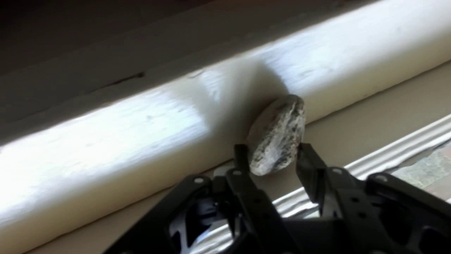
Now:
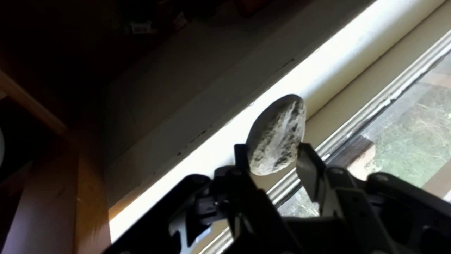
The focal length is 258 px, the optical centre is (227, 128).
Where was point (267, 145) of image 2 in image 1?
moved
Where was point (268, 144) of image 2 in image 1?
moved
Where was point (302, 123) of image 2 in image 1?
moved
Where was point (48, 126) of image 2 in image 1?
out of view
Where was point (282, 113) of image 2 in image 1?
moved
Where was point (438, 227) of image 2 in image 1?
on the gripper
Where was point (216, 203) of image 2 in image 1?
on the gripper
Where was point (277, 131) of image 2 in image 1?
moved
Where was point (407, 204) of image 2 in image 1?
on the gripper
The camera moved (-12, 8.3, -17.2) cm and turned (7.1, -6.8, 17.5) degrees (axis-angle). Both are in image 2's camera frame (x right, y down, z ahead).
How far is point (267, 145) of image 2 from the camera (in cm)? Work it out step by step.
Same point in image 1: it moved, so can't triangulate
Depth by eye: about 15.1 cm
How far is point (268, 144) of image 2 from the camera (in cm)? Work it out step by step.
Same point in image 1: it moved, so can't triangulate
Depth by eye: about 15.1 cm
